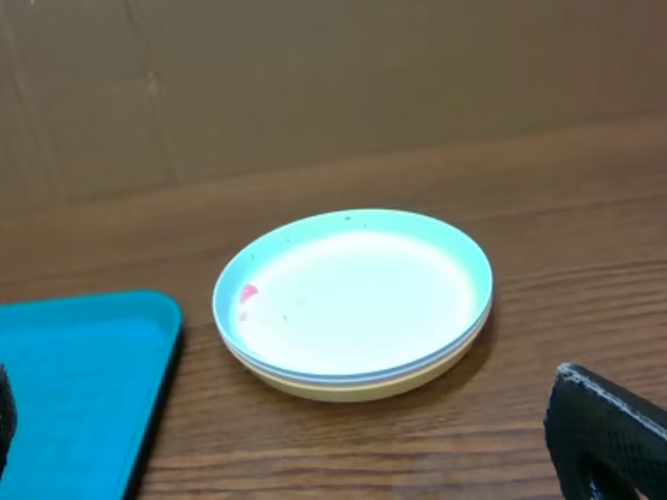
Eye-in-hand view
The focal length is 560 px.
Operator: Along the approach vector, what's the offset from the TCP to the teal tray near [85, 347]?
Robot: 24.8 cm.
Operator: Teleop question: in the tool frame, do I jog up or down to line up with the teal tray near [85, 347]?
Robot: Down.
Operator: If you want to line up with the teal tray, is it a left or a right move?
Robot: Left.
